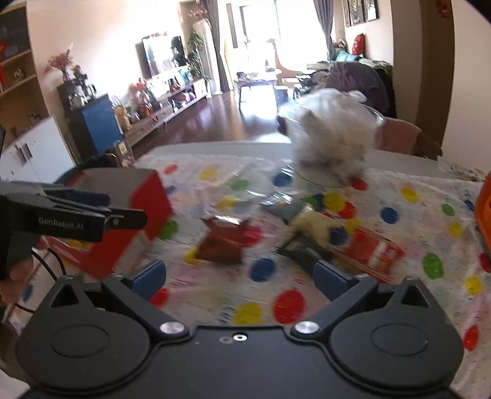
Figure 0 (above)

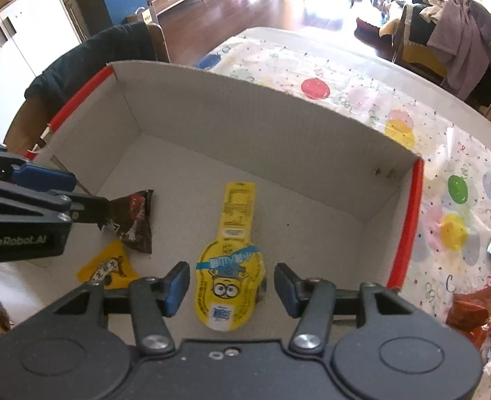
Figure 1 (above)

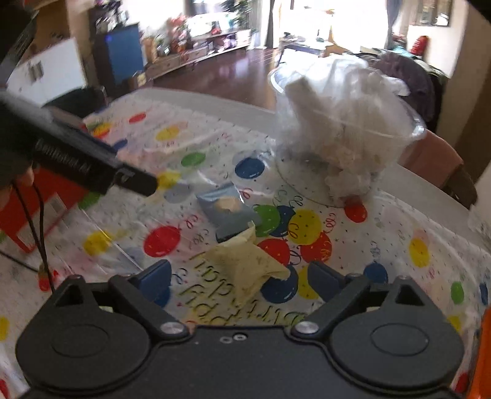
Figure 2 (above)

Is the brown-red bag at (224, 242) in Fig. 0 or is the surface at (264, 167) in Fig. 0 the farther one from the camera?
The surface at (264, 167) in Fig. 0.

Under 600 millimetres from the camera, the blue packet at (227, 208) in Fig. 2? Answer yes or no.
Yes.

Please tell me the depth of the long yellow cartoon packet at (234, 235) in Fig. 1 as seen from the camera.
About 172 millimetres.

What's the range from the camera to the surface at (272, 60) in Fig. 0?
About 3727 millimetres.

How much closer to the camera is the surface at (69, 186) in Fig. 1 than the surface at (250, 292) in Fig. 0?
159 millimetres.

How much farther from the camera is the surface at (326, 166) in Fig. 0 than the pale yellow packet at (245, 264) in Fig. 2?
268 millimetres.

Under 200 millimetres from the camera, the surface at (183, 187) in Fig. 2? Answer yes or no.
No.

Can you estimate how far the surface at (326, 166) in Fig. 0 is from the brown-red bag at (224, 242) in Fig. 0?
About 303 millimetres.

